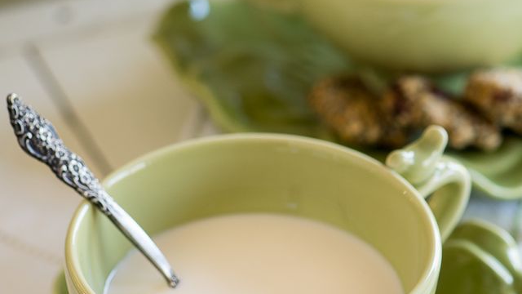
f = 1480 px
Query: Give me the range from the camera to the silver spoon in cup seen at [80, 179]. I need it in centimeters.
Result: The distance from the camera to the silver spoon in cup seen at [80, 179] is 44.9 cm.
